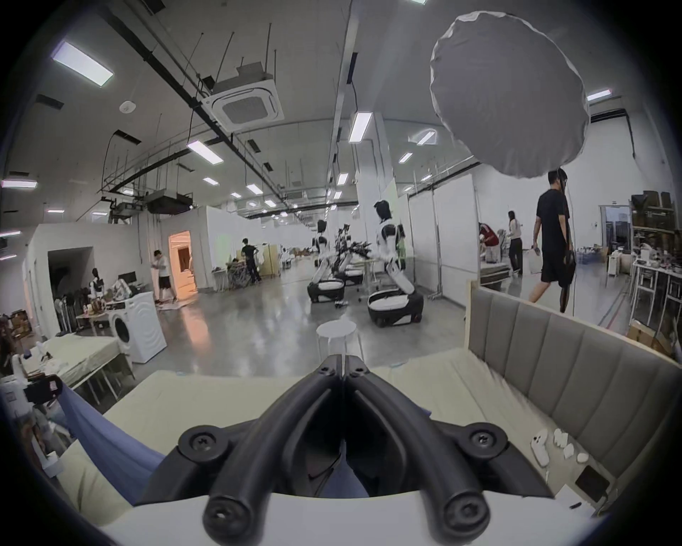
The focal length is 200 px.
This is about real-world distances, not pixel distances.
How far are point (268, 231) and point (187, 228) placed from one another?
3245 millimetres

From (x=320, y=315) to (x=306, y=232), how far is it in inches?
208.57

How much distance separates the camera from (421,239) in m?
3.646

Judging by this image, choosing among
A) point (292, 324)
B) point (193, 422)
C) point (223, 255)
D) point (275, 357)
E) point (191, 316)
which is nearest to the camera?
point (193, 422)

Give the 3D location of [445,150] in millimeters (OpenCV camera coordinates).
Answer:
(4576, -5406, 7052)

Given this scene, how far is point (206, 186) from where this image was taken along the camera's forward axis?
7.096 m

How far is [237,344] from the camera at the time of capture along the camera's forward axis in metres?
2.380

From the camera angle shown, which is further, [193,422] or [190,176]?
[190,176]

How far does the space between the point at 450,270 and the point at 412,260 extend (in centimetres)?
145.8

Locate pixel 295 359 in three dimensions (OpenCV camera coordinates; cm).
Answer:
(-47.6, 89.8, 195.9)

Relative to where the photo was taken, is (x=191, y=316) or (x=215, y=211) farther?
(x=215, y=211)

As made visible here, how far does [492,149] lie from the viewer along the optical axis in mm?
677

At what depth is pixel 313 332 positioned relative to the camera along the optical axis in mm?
2585

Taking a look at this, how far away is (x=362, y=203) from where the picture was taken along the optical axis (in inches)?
230.92

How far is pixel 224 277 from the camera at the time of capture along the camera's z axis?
6414mm

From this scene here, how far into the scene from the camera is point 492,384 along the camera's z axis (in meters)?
0.612

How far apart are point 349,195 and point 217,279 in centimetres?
606.7

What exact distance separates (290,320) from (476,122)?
128.76 inches

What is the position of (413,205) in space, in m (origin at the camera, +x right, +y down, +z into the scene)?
(1.452, -1.362, 3.737)

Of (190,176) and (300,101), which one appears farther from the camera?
(190,176)

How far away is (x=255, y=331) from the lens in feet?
9.152

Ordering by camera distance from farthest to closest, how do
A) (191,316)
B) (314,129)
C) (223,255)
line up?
(223,255) → (314,129) → (191,316)

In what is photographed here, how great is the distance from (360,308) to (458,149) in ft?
27.790
